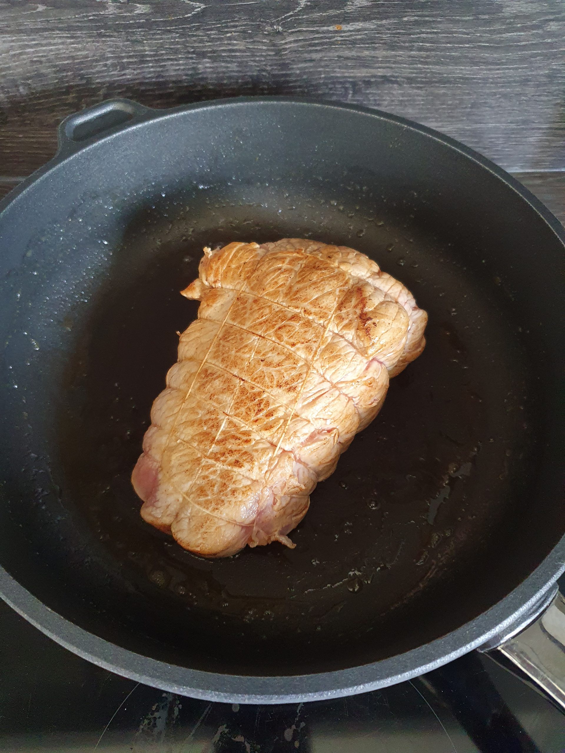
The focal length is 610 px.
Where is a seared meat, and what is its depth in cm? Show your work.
Position in the image: (269, 388)
Endpoints: (177, 539), (355, 252)
Size in the image = √((355 − 177)² + (539 − 252)²) = 338 px
Physical size ≈ 18.0 cm
Depth = focal length × physical size / size in the image = 610 × 18.0 / 338 = 32.5 cm
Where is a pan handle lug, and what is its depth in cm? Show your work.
Position in the image: (98, 123)
Endpoints: (57, 140), (151, 108)
Size in the image = √((151 − 57)² + (140 − 108)²) = 99 px
Physical size ≈ 6.4 cm
Depth = focal length × physical size / size in the image = 610 × 6.4 / 99 = 39.4 cm
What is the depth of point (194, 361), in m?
0.337
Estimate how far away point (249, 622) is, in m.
0.325
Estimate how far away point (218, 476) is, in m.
0.309
